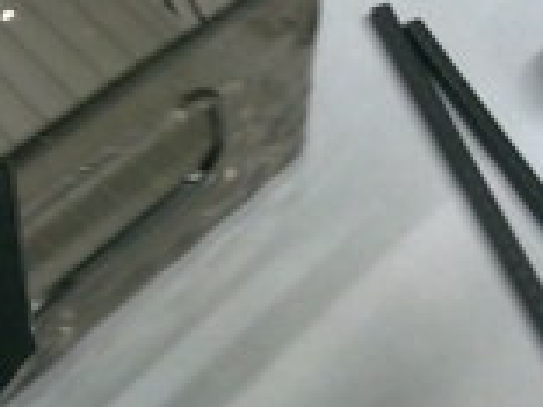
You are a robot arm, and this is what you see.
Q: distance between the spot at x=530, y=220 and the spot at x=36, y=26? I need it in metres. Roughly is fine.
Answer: 0.15
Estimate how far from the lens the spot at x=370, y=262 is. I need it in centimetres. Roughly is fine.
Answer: 19
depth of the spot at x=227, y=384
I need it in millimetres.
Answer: 178
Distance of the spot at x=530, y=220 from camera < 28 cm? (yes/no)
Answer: Yes.
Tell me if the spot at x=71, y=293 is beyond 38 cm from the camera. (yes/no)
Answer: No.
